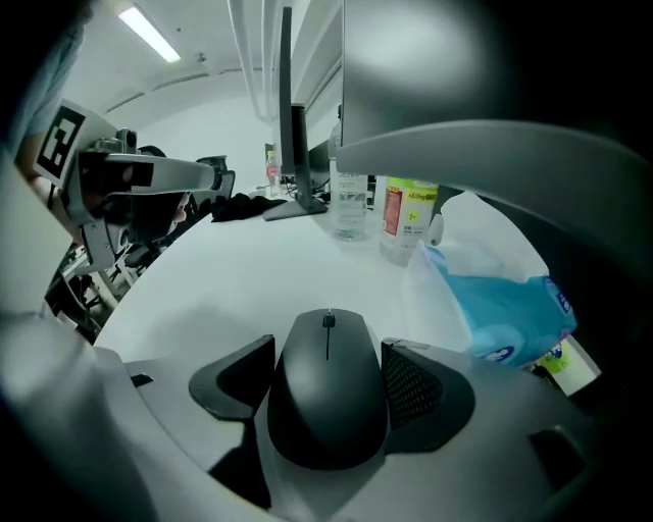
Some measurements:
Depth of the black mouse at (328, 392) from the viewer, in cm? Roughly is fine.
6 centimetres
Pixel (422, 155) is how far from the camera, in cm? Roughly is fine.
3 centimetres
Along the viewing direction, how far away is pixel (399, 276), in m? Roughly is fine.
0.17 metres
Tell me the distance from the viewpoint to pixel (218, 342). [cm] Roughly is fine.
11 centimetres
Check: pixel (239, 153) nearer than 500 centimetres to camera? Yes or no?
yes
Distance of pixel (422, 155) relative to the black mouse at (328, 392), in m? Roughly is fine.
0.10 metres
